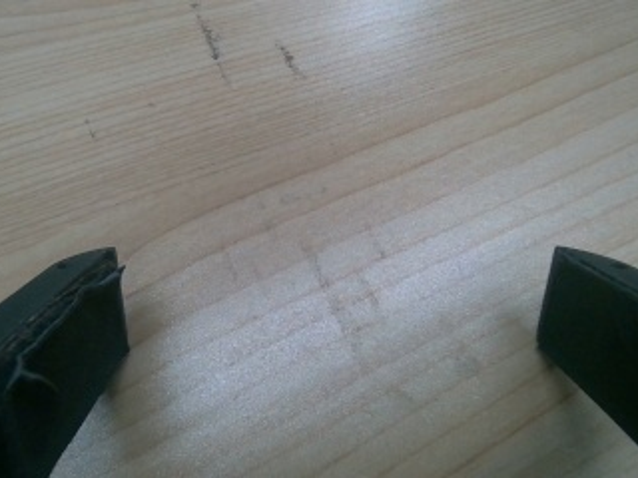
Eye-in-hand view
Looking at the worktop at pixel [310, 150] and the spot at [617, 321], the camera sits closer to the spot at [617, 321].
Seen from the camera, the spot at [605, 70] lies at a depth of 14.1 centimeters.
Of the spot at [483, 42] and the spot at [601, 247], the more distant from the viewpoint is the spot at [483, 42].
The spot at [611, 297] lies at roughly 7.1 centimeters from the camera.
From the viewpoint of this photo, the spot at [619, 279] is 7.0 centimeters away.
